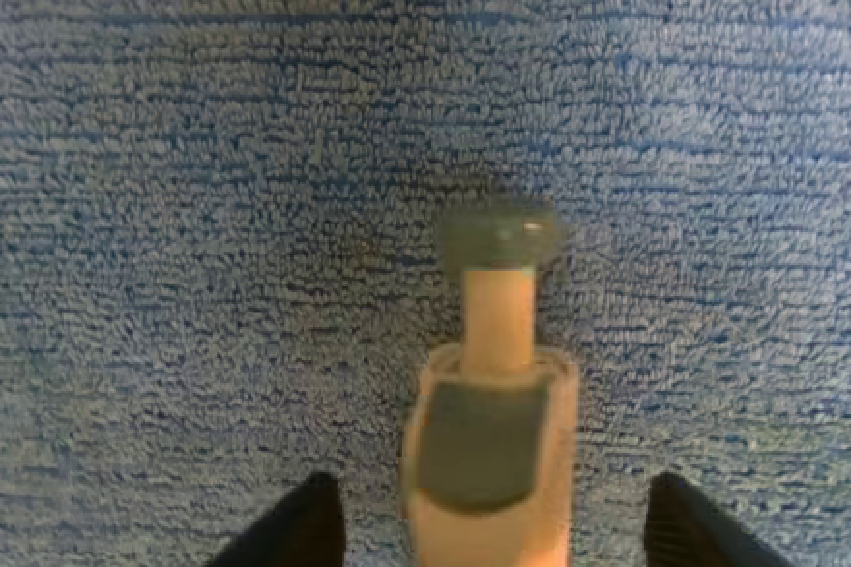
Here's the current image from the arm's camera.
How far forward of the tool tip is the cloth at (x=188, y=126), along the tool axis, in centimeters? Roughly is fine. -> 5 cm.
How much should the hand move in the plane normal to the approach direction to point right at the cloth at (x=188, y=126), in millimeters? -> Go 60 mm left and 47 mm up.
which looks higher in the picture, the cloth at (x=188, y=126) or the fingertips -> In the picture, the cloth at (x=188, y=126) appears higher than the fingertips.
